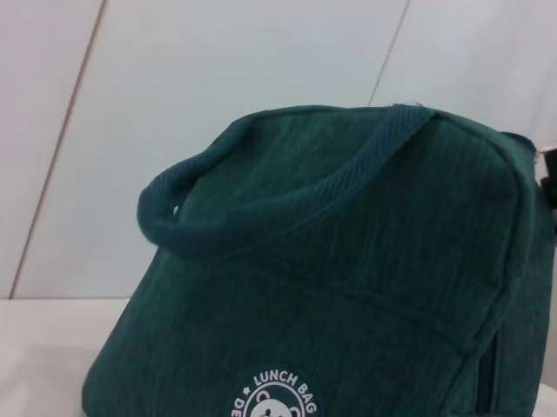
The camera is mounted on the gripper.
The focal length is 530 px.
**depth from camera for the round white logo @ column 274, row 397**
25.1 cm

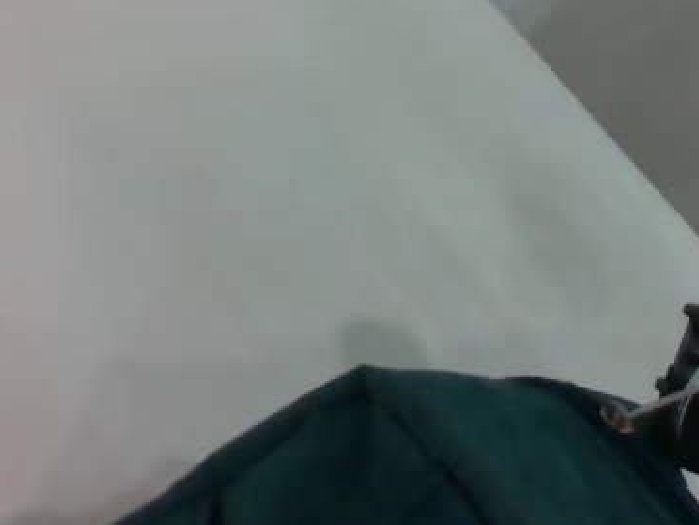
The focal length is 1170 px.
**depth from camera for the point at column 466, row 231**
60.8 cm

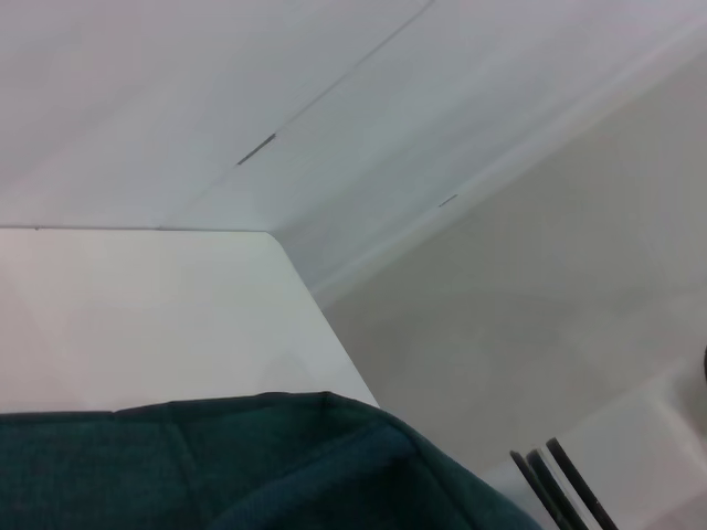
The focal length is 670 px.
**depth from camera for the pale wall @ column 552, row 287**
153.0 cm

